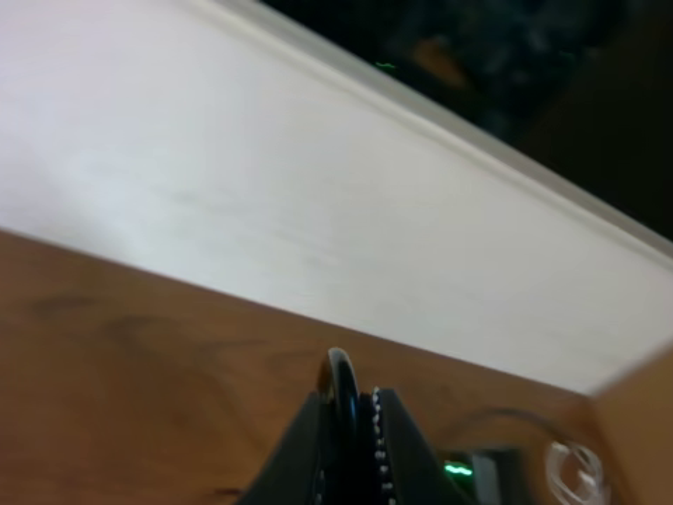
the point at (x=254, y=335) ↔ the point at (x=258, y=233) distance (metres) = 0.154
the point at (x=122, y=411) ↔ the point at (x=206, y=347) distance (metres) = 0.133
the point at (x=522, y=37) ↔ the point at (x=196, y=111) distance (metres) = 2.023
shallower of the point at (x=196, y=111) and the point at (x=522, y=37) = point at (x=196, y=111)
